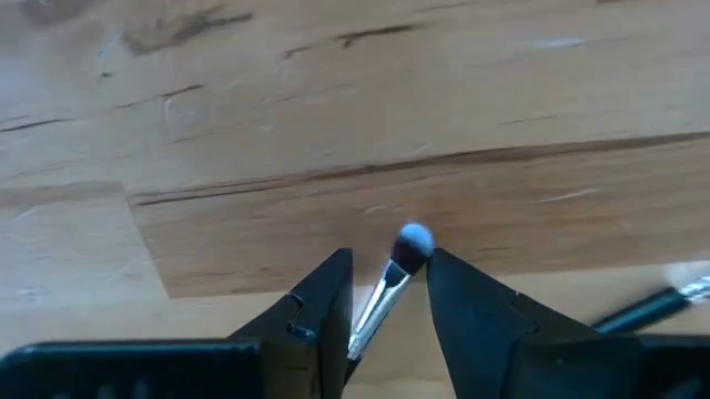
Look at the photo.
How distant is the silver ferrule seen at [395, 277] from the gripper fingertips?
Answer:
6 mm
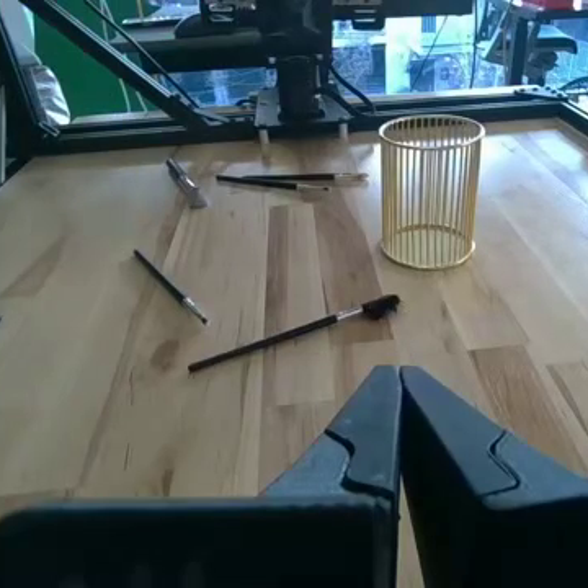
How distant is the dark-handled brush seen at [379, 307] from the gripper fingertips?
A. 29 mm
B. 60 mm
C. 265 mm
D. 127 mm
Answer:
C. 265 mm
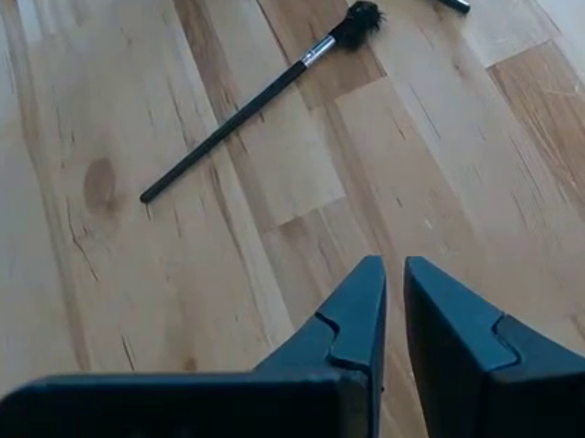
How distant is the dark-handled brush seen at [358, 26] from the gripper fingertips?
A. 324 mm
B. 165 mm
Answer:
B. 165 mm
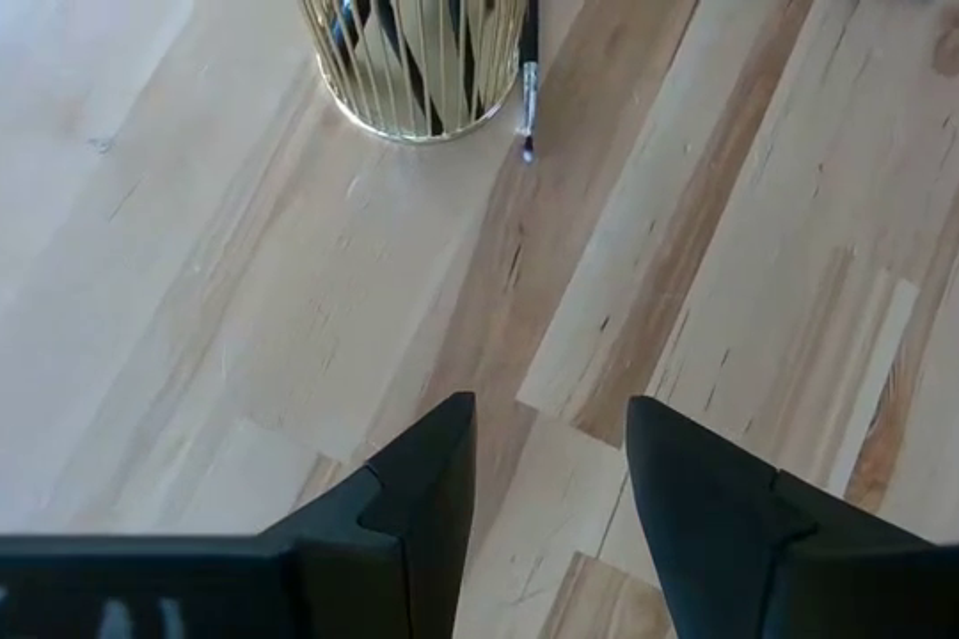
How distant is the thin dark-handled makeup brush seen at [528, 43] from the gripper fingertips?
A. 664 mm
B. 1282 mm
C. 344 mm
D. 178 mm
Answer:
D. 178 mm
